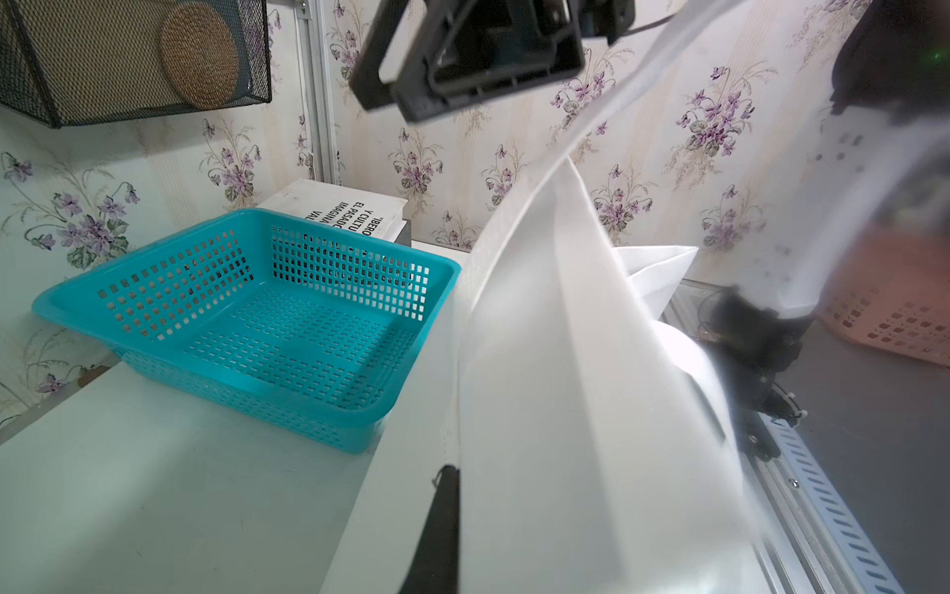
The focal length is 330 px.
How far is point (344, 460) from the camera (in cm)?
33.1
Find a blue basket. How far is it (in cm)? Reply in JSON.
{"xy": [272, 312], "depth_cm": 47.5}
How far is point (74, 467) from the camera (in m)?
0.29
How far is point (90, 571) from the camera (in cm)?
24.3
